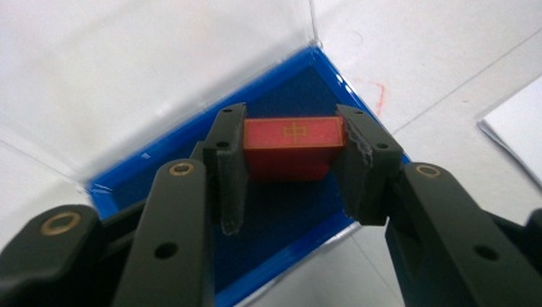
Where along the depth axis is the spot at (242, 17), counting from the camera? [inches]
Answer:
6.6 in
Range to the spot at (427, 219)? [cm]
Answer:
6.1 cm
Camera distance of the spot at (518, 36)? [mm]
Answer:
157 mm
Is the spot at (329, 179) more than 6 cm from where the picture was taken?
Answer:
yep
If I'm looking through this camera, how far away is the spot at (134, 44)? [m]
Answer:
0.166 m
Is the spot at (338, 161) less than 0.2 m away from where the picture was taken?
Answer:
yep
